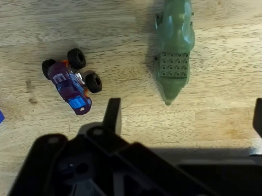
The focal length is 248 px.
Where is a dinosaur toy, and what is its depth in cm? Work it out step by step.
Location: (176, 31)
Endpoints: (156, 42), (194, 44)
Size in pixels = √((194 - 156)² + (44 - 42)²) = 38 px
Real size ≈ 4.0 cm
Depth = focal length × real size / size in pixels = 248 × 4.0 / 38 = 26.1 cm
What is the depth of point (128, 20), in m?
0.31
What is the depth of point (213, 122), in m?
0.38
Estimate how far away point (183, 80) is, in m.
0.28
